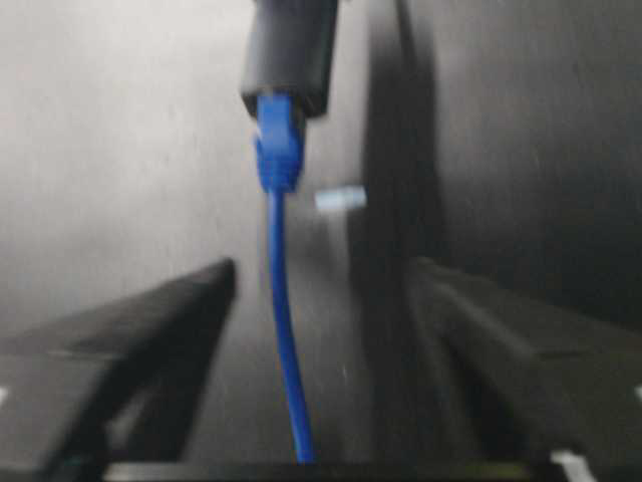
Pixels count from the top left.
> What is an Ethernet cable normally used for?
It connects devices to a wired network so they can exchange data.
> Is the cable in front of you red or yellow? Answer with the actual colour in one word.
Blue
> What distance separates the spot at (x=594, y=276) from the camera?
Approx. 21.5cm
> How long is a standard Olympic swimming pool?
50 metres
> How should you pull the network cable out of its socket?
Press the clip, pull the connector
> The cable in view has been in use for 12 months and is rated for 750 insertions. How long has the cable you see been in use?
12 months
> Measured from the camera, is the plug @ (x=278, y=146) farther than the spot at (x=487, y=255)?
No
